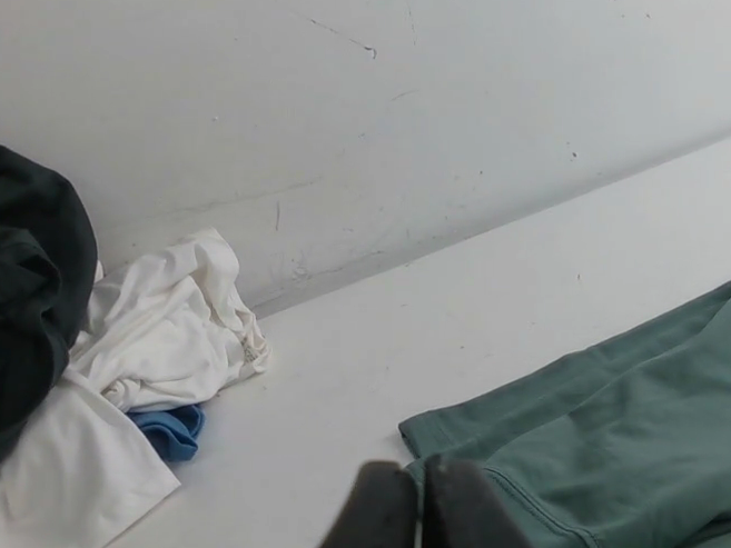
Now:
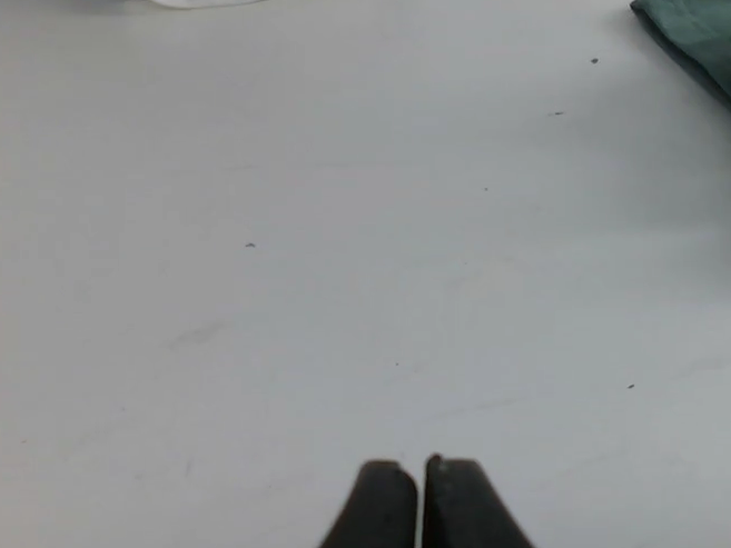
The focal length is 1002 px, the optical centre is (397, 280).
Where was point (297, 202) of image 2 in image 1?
out of view
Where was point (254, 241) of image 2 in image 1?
out of view
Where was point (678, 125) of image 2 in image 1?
out of view
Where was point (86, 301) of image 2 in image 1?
out of view
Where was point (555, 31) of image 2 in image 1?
hidden
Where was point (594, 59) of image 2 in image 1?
out of view
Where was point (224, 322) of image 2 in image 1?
out of view
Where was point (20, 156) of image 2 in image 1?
out of view
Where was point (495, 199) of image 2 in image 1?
out of view
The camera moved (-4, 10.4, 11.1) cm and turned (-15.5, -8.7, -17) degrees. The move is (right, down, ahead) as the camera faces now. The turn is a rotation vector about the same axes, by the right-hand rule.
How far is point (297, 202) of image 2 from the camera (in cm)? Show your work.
Same point in image 1: out of view, so can't triangulate
Estimated depth ≈ 39.8 cm
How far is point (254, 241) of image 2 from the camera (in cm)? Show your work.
Same point in image 1: out of view, so can't triangulate
Estimated depth ≈ 38.2 cm
